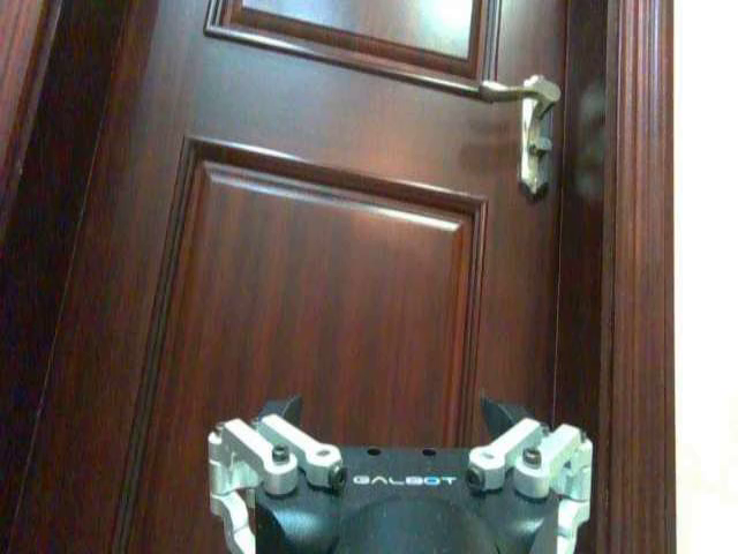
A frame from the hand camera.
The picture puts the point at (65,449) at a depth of 48 centimetres.
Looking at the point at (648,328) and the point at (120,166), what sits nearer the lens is the point at (648,328).
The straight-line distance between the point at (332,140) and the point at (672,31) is 46 centimetres.
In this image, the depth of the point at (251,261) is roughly 53 centimetres.
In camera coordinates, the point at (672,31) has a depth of 49 centimetres.
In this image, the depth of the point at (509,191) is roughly 57 centimetres.
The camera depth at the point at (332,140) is 56 centimetres.
